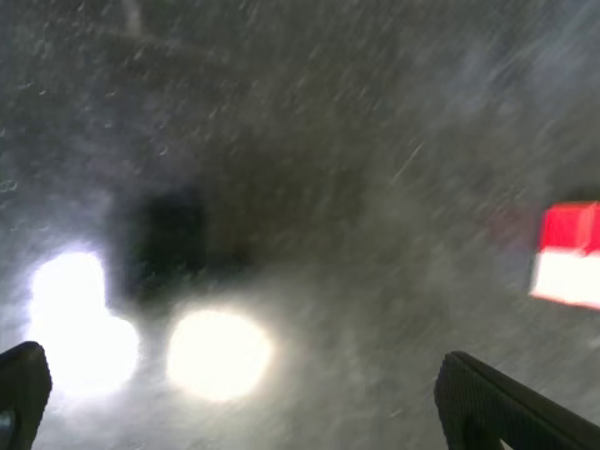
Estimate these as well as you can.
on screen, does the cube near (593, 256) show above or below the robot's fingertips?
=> Above
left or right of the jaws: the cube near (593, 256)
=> Right
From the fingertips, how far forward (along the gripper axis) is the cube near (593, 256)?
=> Roughly 108 mm
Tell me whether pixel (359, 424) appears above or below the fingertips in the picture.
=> Below
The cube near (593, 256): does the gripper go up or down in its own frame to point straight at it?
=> Down
